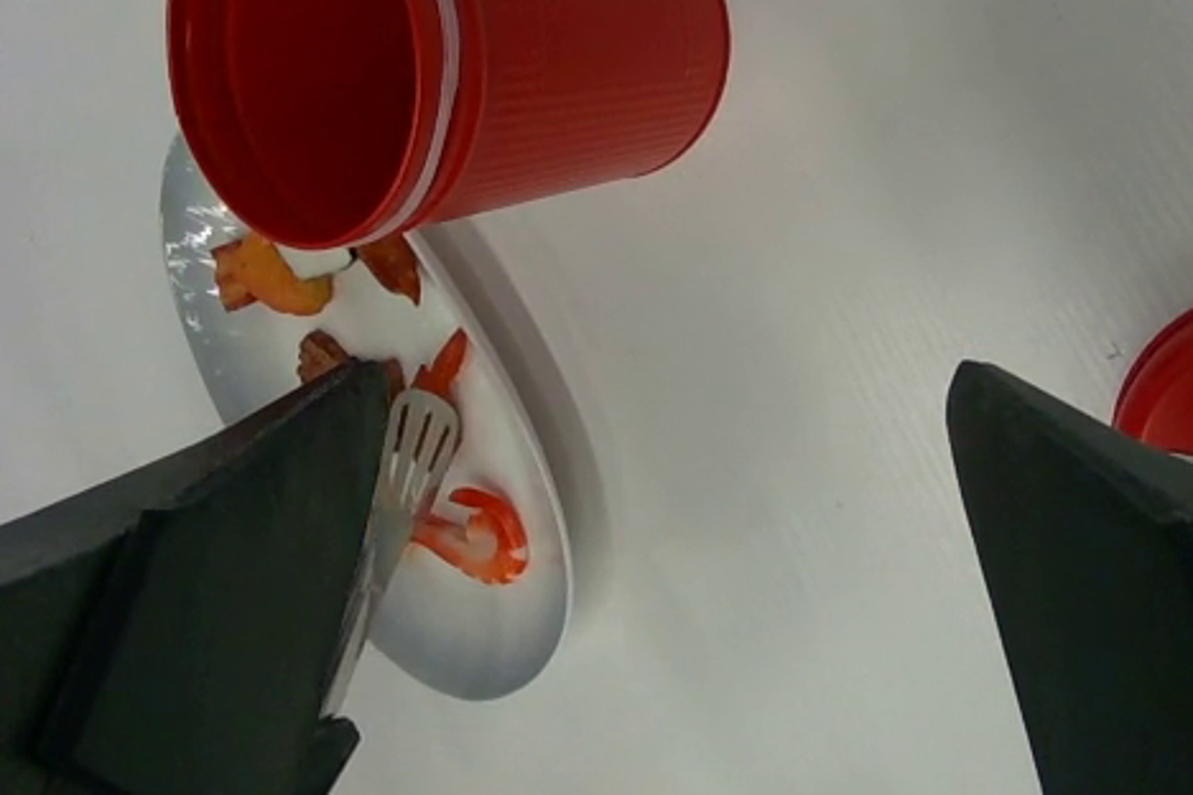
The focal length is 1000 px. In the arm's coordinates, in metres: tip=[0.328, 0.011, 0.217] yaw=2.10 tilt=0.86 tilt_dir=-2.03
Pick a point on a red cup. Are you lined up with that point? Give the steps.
Red cup: at (414, 1)
Going straight down, the gripper lands at: (1020, 213)
Offset right in the picture ≈ -0.103 m
Offset up in the picture ≈ 0.062 m
Picture right, in the arm's axes = (cos(yaw), sin(yaw)) = (cos(2.10), sin(2.10)) = (-0.505, 0.863)
Picture up, in the arm's axes = (-sin(yaw), cos(yaw)) = (-0.863, -0.505)
Move = offset right · picture right + offset up · picture up = -0.103 · (-0.505, 0.863) + 0.062 · (-0.863, -0.505) = (-0.001, -0.120) m
Goal = tip + move = (0.328, 0.011) + (-0.001, -0.120) = (0.327, -0.109) m
Length of the move = √((-0.001)² + (-0.120)²) = 0.120 m
Lined up (within 0.02 m)? 0.120 ≥ 0.02, so no
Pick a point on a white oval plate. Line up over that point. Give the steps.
White oval plate: at (475, 643)
Going straight down, the gripper lands at: (1020, 213)
Offset right in the picture ≈ -0.235 m
Offset up in the picture ≈ -0.220 m
Picture right, in the arm's axes = (cos(yaw), sin(yaw)) = (cos(2.10), sin(2.10)) = (-0.505, 0.863)
Picture up, in the arm's axes = (-sin(yaw), cos(yaw)) = (-0.863, -0.505)
Move = offset right · picture right + offset up · picture up = -0.235 · (-0.505, 0.863) + (-0.220) · (-0.863, -0.505) = (0.309, -0.092) m
Goal = tip + move = (0.328, 0.011) + (0.309, -0.092) = (0.637, -0.081) m
Length of the move = √(0.309² + (-0.092)²) = 0.322 m
Lined up before moving (within 0.02 m)? 0.322 ≥ 0.02, so no
